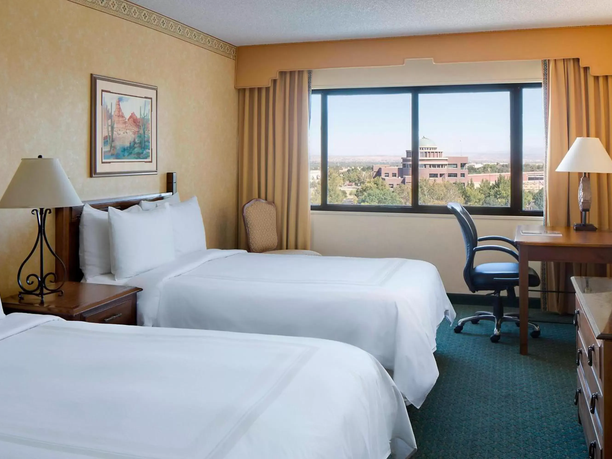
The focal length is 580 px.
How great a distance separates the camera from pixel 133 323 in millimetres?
3612

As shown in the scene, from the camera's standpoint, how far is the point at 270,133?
6265 millimetres

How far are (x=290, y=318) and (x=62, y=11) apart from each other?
2504 mm

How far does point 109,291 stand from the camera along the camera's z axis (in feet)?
11.4

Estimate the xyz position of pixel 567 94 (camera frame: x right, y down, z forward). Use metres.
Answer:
(2.45, -1.26, 5.46)

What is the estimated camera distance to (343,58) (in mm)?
5927

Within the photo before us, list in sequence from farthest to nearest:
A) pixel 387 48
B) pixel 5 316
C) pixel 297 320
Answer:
1. pixel 387 48
2. pixel 297 320
3. pixel 5 316

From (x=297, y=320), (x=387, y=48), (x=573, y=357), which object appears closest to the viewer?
(x=297, y=320)

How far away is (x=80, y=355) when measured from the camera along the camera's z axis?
7.73 ft

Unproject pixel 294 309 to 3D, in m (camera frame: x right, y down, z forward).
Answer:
(-0.07, 0.47, 3.46)

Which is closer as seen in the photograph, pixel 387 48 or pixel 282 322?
pixel 282 322

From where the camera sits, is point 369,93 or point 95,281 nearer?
point 95,281

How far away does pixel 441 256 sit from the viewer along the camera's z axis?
609 cm

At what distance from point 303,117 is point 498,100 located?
1996 millimetres

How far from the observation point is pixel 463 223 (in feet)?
15.6

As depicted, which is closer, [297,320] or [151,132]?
[297,320]

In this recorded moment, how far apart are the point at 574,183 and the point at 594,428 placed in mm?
3520

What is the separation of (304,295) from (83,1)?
2.54m

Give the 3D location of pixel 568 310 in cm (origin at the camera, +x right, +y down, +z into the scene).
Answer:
(247, 77, 549)

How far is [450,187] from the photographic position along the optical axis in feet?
20.1

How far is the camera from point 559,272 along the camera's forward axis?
5.54m

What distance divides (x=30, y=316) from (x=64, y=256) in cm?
109

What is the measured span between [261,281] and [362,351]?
4.51ft
